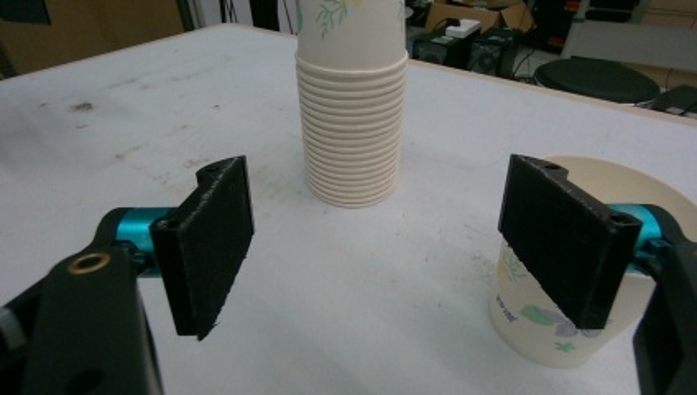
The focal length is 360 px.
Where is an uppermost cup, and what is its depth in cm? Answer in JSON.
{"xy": [352, 28], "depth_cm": 18.8}
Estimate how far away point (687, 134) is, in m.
0.334
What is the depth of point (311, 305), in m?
0.199
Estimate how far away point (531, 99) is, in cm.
40.1
